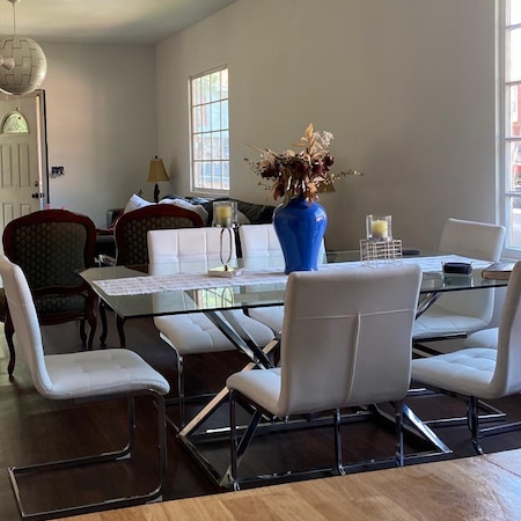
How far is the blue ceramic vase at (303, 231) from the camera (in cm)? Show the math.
Opposite edges: (300, 197), (300, 272)
Physical size: about 32.8 cm
Size in the image = 272 - 197 = 75 px
Focal length: about 740 px
Distance from the camera = focal length * physical size / size in the image = 740 * 32.8 / 75 = 323.6 cm
